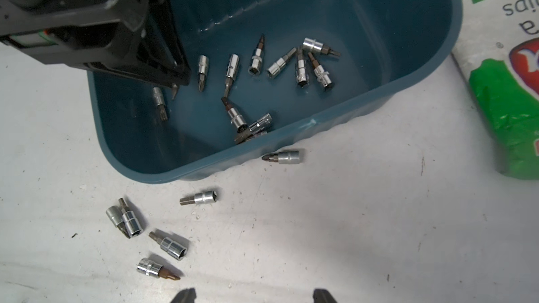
Question: What lateral offset separates the dark teal storage box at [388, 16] from the gripper's fingertips?
Answer: It comes to 11 cm right.

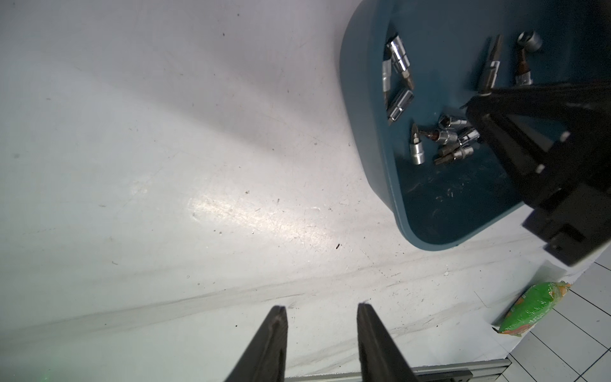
Question: What lateral offset separates the dark teal storage box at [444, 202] from the gripper's fingertips?
Answer: It comes to 12 cm right.

